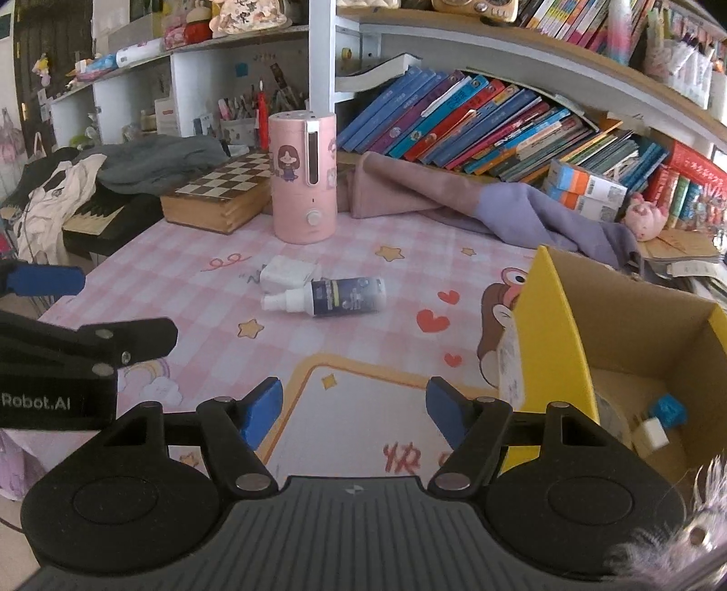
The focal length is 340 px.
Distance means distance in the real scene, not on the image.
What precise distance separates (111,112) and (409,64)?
36.87 inches

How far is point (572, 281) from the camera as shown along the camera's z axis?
232 mm

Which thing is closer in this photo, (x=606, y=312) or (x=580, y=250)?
(x=606, y=312)

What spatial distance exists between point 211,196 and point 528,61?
27.20 inches

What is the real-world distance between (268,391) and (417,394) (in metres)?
0.174

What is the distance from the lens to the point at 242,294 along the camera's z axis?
35.2cm

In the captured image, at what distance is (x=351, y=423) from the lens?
0.243m

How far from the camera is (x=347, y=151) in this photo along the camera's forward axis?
0.623m

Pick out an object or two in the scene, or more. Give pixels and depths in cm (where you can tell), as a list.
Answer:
- yellow cardboard box (552, 345): 18.0 cm
- dark blue spray bottle (334, 296): 31.2 cm
- white cube (652, 432)
- white charger block (287, 272): 34.0 cm

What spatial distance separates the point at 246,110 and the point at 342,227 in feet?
1.667

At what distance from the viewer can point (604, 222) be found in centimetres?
47.0

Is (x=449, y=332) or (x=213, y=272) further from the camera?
(x=213, y=272)

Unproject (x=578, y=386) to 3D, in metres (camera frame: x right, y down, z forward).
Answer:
(0.110, 0.040, 0.135)

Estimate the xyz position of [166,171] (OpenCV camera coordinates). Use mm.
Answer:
(-335, -239, 516)

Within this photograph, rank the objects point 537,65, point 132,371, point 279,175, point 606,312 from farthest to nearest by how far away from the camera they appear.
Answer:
point 537,65
point 279,175
point 132,371
point 606,312

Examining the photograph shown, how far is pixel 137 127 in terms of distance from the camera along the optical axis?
0.840m

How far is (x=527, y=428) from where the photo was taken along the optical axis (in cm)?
8.1

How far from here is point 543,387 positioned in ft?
0.586
